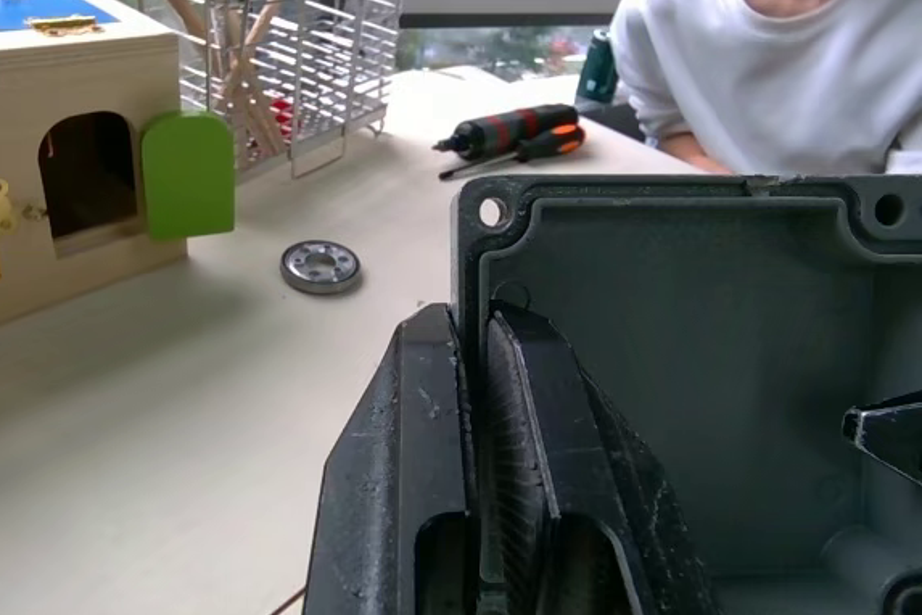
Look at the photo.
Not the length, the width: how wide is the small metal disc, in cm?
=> ~4.8 cm
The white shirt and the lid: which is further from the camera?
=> The white shirt
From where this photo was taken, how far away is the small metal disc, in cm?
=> ~38.5 cm
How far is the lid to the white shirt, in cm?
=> ~79.7 cm
